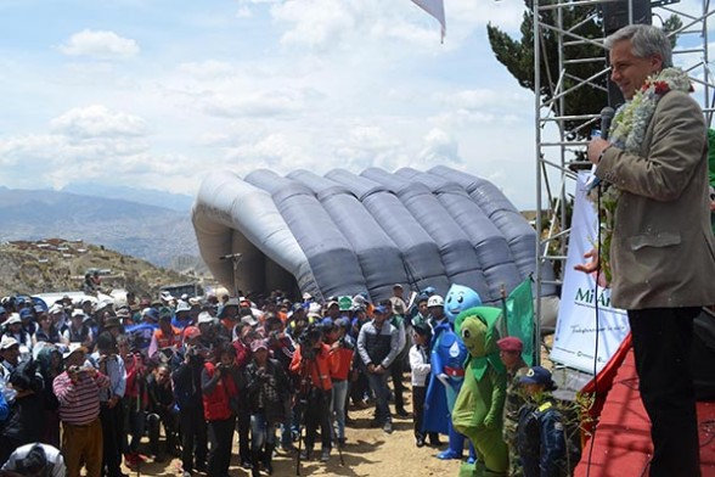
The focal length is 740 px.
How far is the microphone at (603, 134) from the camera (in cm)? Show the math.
Opposite edges: (609, 106), (589, 192)
Physical size across the view ≈ 32.2 cm
Apparent size = √((609 − 589)² + (192 − 106)²) = 88 px
Distance = focal length × physical size ÷ apparent size = 740 × 32.2 ÷ 88 = 270.8 cm
